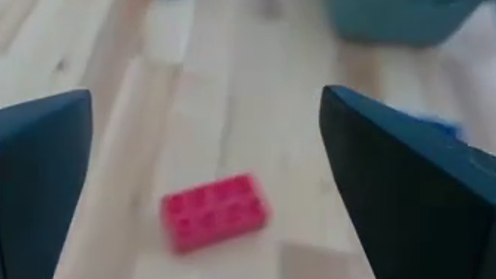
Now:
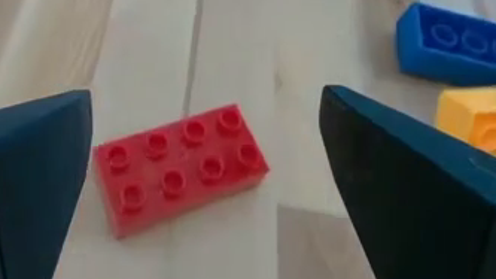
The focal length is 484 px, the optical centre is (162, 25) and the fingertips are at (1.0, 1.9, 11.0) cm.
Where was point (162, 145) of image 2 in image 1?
[203, 196]
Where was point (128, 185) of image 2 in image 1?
[182, 219]
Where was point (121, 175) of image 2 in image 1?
[178, 213]
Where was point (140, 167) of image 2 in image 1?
[190, 209]
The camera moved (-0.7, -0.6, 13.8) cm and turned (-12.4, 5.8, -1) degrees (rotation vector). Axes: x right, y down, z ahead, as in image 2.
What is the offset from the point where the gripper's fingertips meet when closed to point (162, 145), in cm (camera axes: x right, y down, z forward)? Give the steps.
Same point in image 1: (203, 196)
Lens distortion: small
Without the rotation = (203, 196) rotated by (12.4, -5.8, 1) degrees = (151, 85)
Shift in y = 85 - 145 = -60 px
Pixels from centre = 85 - 25 = 60 px
Depth = (focal length * move down - pixels from centre * move ahead) / shift = (484 * (-0.6) - 60 * 13.8) / (-60) = (-290.4 - 828) / (-60) = -1118.4 / (-60) = 18.6 cm
Right of the camera = (x - centre x) * depth / focal length = (162 - 162) * 18.6 / 484 = 0.0 cm
Down from the camera = (y - centre y) * depth / focal length = (145 - 25) * 18.6 / 484 = 4.6 cm
From the fingertips = (right, down, depth) - fingertips = (0.0, 4.6, 18.6) - (1.0, 1.9, 11.0) = (-1.0, 2.7, 7.6) cm
Between the fingers? no
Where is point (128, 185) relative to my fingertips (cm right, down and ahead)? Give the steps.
Same point in image 1: (182, 219)
Lens distortion: small
Without the rotation = (182, 219) rotated by (12.4, -5.8, 1) degrees = (131, 105)
Shift in y = 105 - 185 = -80 px
Pixels from centre = 105 - 25 = 80 px
Depth = (focal length * move down - pixels from centre * move ahead) / shift = (484 * (-0.6) - 80 * 13.8) / (-80) = (-290.4 - 1104) / (-80) = -1394.4 / (-80) = 17.4 cm
Right of the camera = (x - centre x) * depth / focal length = (128 - 162) * 17.4 / 484 = -1.2 cm
Down from the camera = (y - centre y) * depth / focal length = (185 - 25) * 17.4 / 484 = 5.8 cm
From the fingertips = (right, down, depth) - fingertips = (-1.2, 5.8, 17.4) - (1.0, 1.9, 11.0) = (-2.2, 3.9, 6.4) cm
Between the fingers? no
